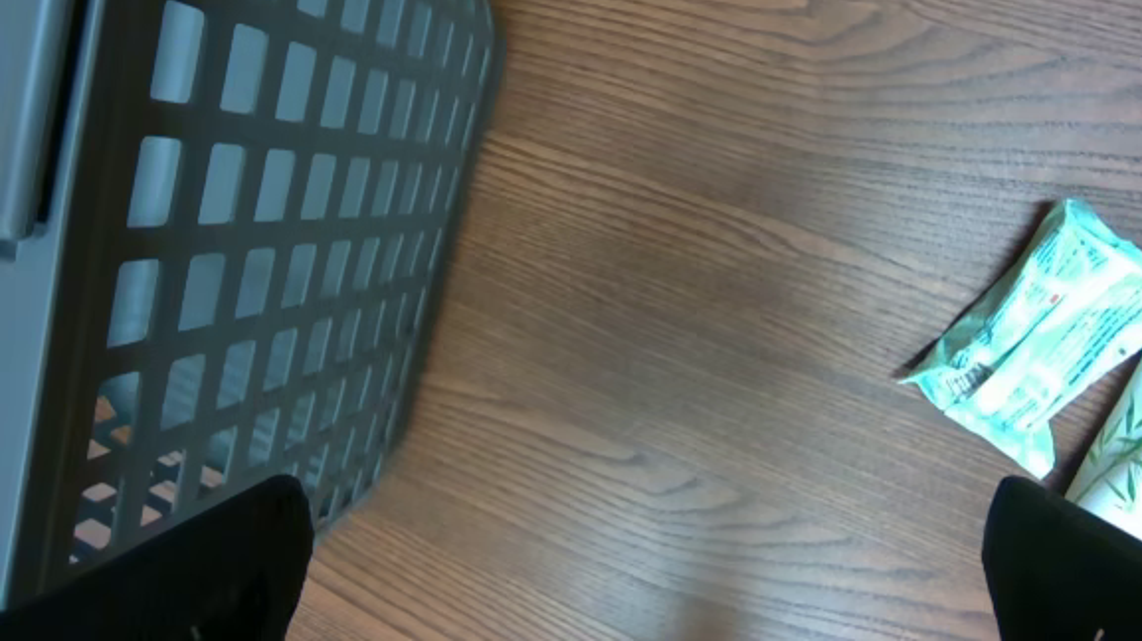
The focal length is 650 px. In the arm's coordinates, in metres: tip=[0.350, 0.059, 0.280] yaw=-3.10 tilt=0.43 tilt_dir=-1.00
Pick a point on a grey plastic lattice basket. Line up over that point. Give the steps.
Grey plastic lattice basket: pixel (266, 68)
Spot straight below the gripper: (746, 305)
Offset right in the image ≈ -0.137 m
Offset up in the image ≈ 0.092 m
Image right, in the arm's axes = (cos(yaw), sin(yaw)) = (cos(-3.10), sin(-3.10)) = (-0.999, -0.042)
Image up, in the arm's axes = (-sin(yaw), cos(yaw)) = (0.042, -0.999)
Move = offset right · image right + offset up · image up = -0.137 · (-0.999, -0.042) + 0.092 · (0.042, -0.999) = (0.141, -0.086) m
Goal = tip + move = (0.350, 0.059) + (0.141, -0.086) = (0.491, -0.027) m
Distance to move = √(0.141² + (-0.086)²) = 0.165 m
Lined up to begin with (within 0.02 m)? 0.165 ≥ 0.02, so no
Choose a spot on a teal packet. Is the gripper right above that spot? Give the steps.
Teal packet: pixel (1089, 297)
Spot straight below the gripper: (746, 305)
Offset right in the image ≈ 0.165 m
Offset up in the image ≈ 0.013 m
Image right, in the arm's axes = (cos(yaw), sin(yaw)) = (cos(-3.10), sin(-3.10)) = (-0.999, -0.042)
Image up, in the arm's axes = (-sin(yaw), cos(yaw)) = (0.042, -0.999)
Move = offset right · image right + offset up · image up = 0.165 · (-0.999, -0.042) + 0.013 · (0.042, -0.999) = (-0.164, -0.020) m
Goal = tip + move = (0.350, 0.059) + (-0.164, -0.020) = (0.186, 0.039) m
Distance to move = √((-0.164)² + (-0.020)²) = 0.165 m
Lined up (within 0.02 m)? 0.165 ≥ 0.02, so no
